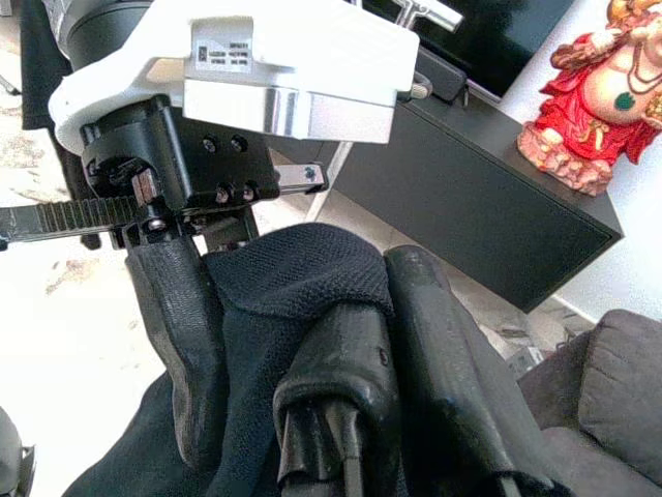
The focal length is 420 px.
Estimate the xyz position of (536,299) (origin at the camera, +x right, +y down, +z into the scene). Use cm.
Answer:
(53.8, 14.3, 108.9)

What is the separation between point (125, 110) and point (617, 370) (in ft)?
2.652

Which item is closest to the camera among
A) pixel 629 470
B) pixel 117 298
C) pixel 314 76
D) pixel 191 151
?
pixel 314 76

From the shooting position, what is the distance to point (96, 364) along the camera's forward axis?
2.763ft

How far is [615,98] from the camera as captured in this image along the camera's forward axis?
977 millimetres

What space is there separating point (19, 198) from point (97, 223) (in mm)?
1114

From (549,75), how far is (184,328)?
1324 millimetres

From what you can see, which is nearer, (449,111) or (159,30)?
(159,30)

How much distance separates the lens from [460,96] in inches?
45.73

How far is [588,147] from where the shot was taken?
102.7 centimetres

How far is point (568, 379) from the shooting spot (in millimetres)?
767

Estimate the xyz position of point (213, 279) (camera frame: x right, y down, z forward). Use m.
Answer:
(-0.032, 0.009, 0.113)

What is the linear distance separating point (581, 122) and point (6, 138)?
1.474 m

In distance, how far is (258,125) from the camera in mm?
83

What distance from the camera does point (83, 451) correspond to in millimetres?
749

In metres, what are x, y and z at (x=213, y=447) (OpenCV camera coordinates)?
(-0.030, 0.052, 0.106)

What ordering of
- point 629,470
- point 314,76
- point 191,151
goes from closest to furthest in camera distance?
point 314,76
point 191,151
point 629,470

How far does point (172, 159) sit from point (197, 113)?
0.025 meters

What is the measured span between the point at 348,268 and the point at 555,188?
1.081 meters

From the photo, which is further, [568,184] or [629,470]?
[568,184]

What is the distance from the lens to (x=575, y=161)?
3.376ft

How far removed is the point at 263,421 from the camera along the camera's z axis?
0.282 ft

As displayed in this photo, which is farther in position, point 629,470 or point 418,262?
point 629,470
